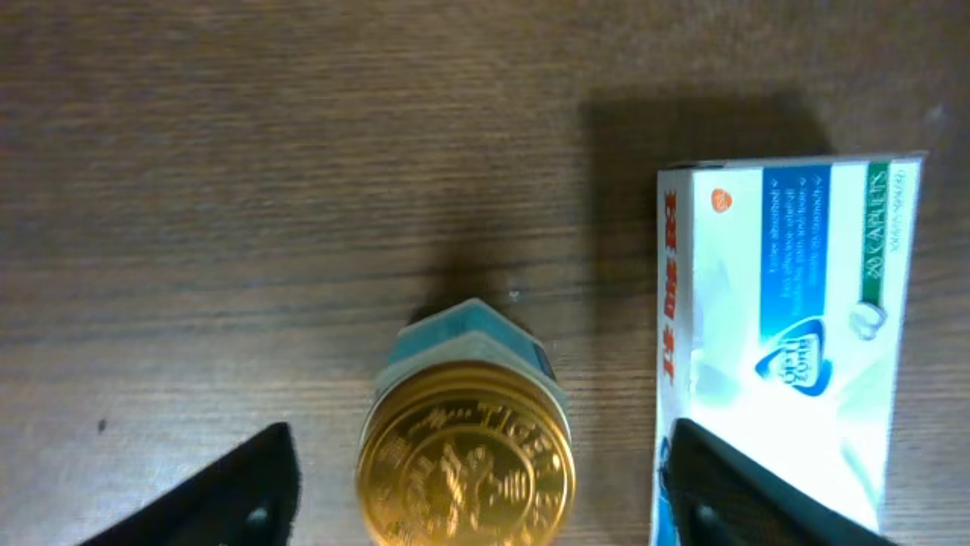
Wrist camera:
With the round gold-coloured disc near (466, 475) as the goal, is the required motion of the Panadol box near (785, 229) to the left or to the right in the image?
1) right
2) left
2
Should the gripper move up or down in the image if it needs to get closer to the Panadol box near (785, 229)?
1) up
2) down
1
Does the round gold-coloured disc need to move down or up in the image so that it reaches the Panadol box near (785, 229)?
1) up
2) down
1
